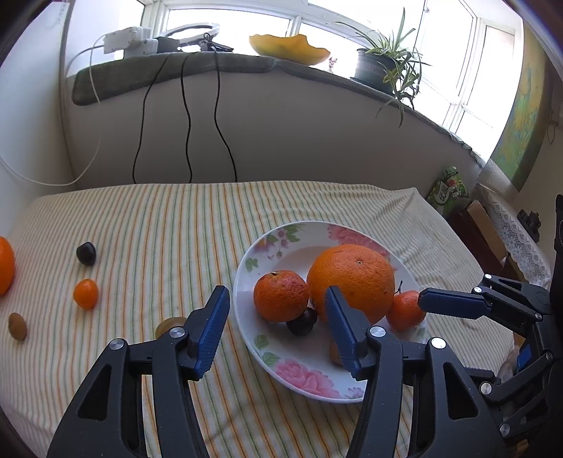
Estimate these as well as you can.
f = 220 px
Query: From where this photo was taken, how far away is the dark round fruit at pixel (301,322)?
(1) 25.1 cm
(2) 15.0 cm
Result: 2
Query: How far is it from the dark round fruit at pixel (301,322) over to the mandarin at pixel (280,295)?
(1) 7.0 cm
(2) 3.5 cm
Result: 2
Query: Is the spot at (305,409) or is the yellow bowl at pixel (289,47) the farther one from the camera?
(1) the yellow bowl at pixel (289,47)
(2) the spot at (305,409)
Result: 1
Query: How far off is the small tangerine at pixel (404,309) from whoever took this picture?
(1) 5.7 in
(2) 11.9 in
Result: 1
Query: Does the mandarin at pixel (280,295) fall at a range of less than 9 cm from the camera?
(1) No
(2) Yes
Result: 1
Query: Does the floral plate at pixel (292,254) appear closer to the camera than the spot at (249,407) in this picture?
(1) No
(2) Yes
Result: 1
